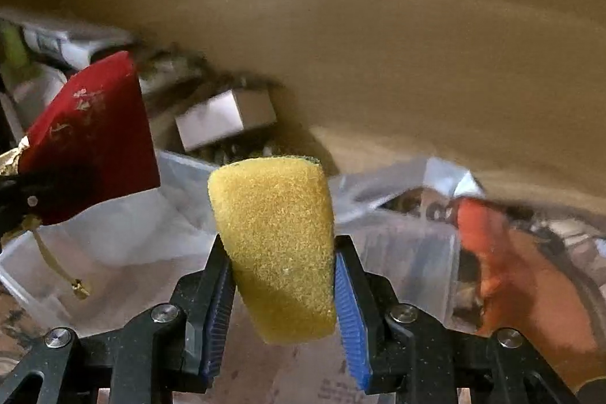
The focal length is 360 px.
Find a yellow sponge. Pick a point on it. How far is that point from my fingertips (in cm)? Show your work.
Where the fingertips would meet: pixel (284, 258), depth ≈ 12.9 cm
Yellow sponge: pixel (272, 206), depth ≈ 10.8 cm
Ahead = object depth - fingertip depth = 10.8 - 12.9 = -2.1 cm
Right of the fingertips ≈ -0.4 cm
Down from the fingertips ≈ -2.3 cm
Total distance = sqrt(ahead^2 + right^2 + down^2) = sqrt((-2.1)^2 + (-0.4)^2 + (-2.3)^2) = 3.1 cm
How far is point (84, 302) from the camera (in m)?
0.238
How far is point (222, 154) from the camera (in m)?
0.332
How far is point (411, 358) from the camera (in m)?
0.062
